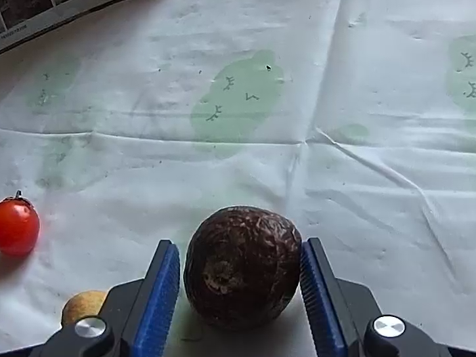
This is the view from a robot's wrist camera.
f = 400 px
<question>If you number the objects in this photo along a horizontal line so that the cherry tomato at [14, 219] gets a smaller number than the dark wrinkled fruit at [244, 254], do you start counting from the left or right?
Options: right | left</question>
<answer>left</answer>
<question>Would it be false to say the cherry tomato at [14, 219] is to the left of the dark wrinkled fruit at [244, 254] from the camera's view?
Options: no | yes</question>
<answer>no</answer>
